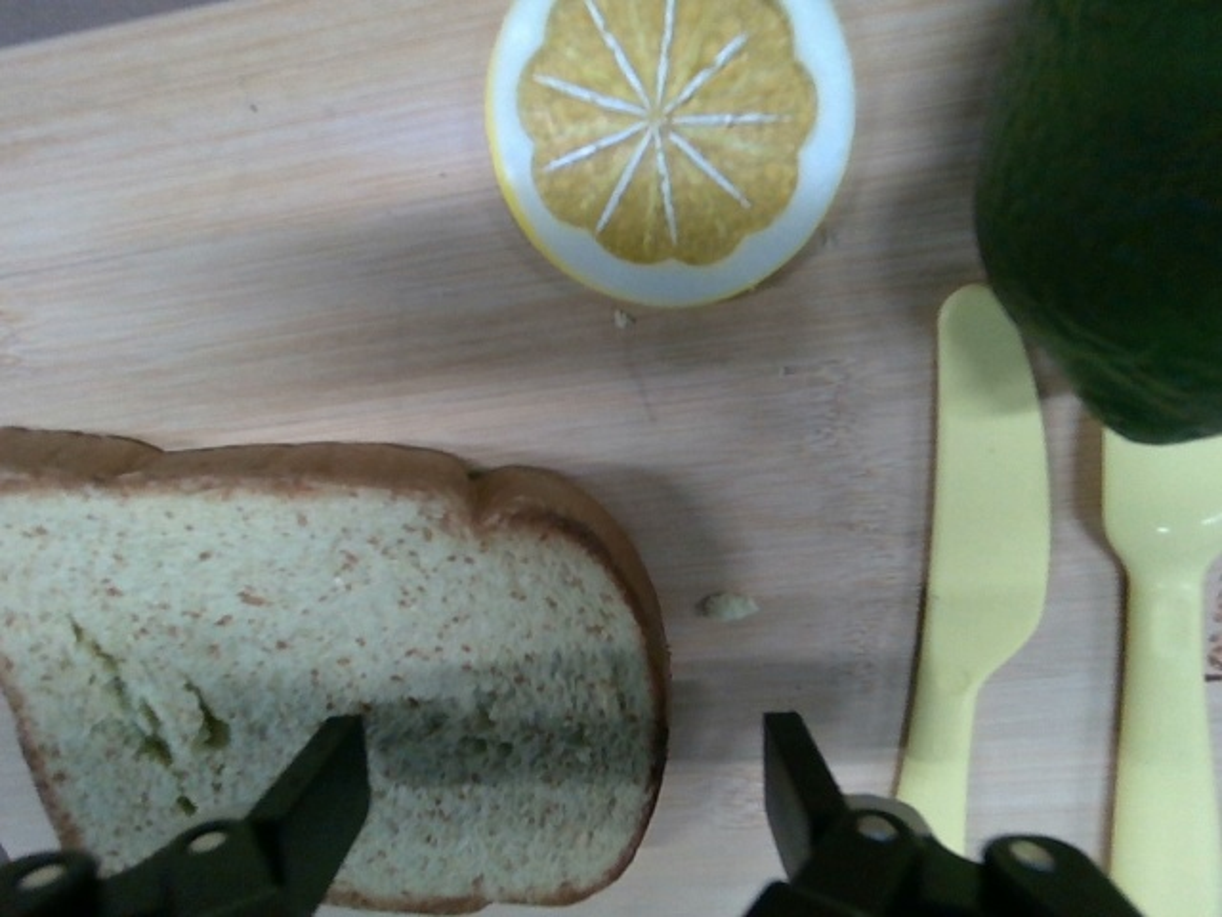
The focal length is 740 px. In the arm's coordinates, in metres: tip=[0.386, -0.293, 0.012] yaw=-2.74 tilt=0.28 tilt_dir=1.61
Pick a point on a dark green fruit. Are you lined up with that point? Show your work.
Dark green fruit: at (1108, 201)
Going straight down, the gripper lands at: (566, 730)
Offset right in the image ≈ 0.067 m
Offset up in the image ≈ 0.113 m
Image right, in the arm's axes = (cos(yaw), sin(yaw)) = (cos(-2.74), sin(-2.74)) = (-0.920, -0.391)
Image up, in the arm's axes = (-sin(yaw), cos(yaw)) = (0.391, -0.920)
Move = offset right · image right + offset up · image up = 0.067 · (-0.920, -0.391) + 0.113 · (0.391, -0.920) = (-0.017, -0.130) m
Target = tip + move = (0.386, -0.293) + (-0.017, -0.130) = (0.369, -0.423) m
Length of the move = √((-0.017)² + (-0.130)²) = 0.131 m
Lined up (within 0.02 m)? 0.131 ≥ 0.02, so no
